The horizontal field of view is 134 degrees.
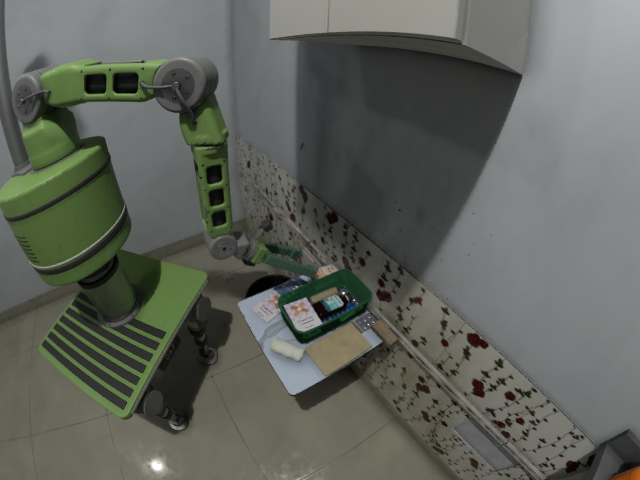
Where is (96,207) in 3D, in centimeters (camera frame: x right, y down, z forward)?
(-50.9, -7.4, 47.3)

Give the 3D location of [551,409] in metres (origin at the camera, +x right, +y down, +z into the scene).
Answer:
(0.501, 0.367, 0.355)

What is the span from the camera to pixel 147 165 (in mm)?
1302

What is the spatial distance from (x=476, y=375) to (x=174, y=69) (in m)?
0.913

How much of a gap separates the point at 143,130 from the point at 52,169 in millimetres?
994

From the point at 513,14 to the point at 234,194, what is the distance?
176.3 cm

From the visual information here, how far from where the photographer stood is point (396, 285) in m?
0.721

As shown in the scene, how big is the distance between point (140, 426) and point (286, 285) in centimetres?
96.4

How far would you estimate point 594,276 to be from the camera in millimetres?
273

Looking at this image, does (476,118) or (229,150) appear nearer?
(476,118)

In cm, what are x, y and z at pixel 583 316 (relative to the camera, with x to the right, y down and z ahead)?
(45.0, 13.1, 29.7)

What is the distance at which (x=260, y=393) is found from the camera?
41.30 inches

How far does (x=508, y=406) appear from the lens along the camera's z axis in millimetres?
462

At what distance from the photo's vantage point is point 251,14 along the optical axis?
2.920 feet

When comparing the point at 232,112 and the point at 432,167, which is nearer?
the point at 432,167

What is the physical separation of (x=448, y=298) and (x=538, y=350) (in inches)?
9.75

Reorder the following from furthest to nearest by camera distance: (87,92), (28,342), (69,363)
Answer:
(28,342), (69,363), (87,92)

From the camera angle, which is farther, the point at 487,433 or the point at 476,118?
the point at 487,433

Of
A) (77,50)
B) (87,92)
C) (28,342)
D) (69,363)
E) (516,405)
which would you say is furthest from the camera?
(28,342)

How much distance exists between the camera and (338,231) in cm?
88.9

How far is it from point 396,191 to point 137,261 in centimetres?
98.4

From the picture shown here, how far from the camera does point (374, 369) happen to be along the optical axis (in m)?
0.985

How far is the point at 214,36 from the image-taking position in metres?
1.100
